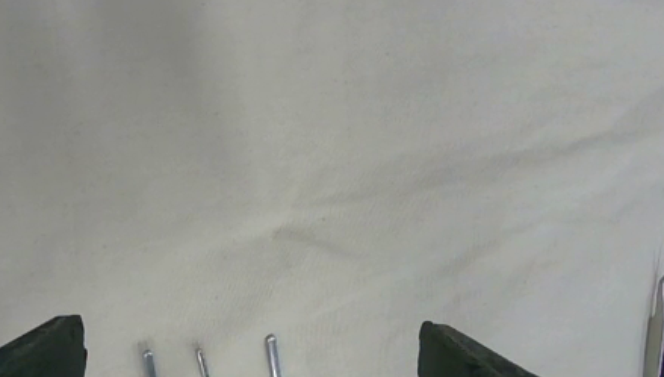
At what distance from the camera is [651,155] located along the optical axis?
29.7cm

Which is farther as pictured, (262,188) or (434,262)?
(434,262)

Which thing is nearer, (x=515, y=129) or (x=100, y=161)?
(x=100, y=161)

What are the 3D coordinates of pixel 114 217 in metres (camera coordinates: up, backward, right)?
(-0.010, -0.219, -0.075)

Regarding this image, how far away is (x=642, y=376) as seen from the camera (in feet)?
1.115

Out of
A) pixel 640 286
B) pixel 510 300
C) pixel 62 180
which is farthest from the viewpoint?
pixel 640 286

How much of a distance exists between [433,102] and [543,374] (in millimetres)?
150

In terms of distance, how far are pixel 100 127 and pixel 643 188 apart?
0.755 ft

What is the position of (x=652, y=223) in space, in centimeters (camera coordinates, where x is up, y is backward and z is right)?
(-1.7, -30.9, 14.3)

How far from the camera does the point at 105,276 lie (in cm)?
22.4

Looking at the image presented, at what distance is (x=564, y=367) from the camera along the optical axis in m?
0.318

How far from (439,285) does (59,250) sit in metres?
0.152

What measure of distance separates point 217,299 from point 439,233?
0.093 m

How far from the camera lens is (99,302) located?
225mm

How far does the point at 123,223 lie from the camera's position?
0.221 metres

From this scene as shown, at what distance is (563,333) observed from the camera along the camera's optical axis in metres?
0.311

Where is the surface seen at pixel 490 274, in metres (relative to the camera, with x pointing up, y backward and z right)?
(-0.037, -0.285, 0.067)

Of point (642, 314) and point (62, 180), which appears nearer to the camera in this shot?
point (62, 180)

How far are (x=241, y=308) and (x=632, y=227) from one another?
180mm

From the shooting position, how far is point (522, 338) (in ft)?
0.994

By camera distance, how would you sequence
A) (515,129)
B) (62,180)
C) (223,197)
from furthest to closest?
(515,129), (223,197), (62,180)

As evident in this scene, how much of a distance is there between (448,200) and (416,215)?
0.047ft

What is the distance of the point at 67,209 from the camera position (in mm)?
212
